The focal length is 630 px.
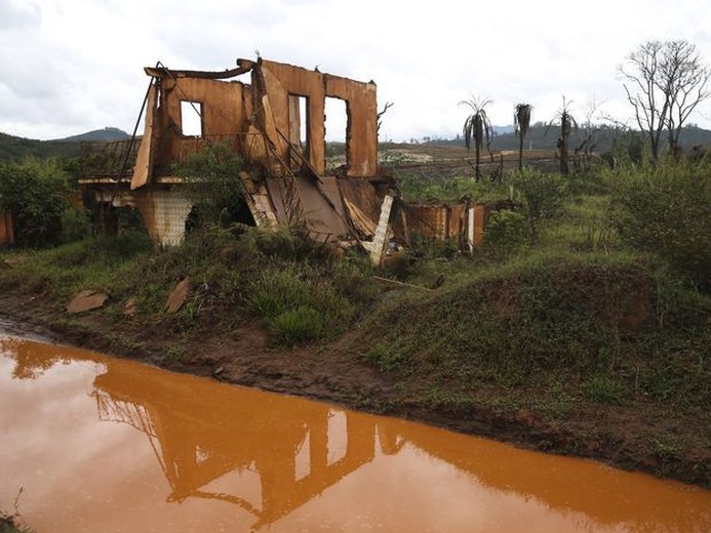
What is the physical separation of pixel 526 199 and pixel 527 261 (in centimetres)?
624

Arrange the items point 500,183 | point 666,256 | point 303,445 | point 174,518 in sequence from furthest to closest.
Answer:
point 500,183, point 666,256, point 303,445, point 174,518

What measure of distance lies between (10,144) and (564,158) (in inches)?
1321

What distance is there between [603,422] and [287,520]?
3.14 metres

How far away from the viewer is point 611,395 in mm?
6314

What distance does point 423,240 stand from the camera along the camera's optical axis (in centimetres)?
1231

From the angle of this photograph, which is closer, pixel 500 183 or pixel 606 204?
pixel 606 204

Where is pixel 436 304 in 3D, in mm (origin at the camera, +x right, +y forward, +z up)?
(1014, 7912, -481)

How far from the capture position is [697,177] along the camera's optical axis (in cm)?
828

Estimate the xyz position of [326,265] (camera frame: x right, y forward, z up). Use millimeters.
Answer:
(-450, 9885, 8)

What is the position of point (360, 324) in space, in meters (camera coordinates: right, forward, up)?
(0.07, 8.35, -0.77)

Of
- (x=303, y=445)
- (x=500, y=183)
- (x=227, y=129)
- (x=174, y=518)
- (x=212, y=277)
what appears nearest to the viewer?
(x=174, y=518)

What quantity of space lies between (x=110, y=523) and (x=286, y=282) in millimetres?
4681

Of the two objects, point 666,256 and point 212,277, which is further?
point 212,277

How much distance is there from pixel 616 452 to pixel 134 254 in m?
10.4

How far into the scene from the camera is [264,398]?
7303mm

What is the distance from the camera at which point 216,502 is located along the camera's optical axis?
5.15m

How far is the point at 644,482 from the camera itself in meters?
5.36

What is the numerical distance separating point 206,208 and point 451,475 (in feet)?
23.8

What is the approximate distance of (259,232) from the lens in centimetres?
1014

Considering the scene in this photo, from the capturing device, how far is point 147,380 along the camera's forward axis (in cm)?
802

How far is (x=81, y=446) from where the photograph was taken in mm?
6054
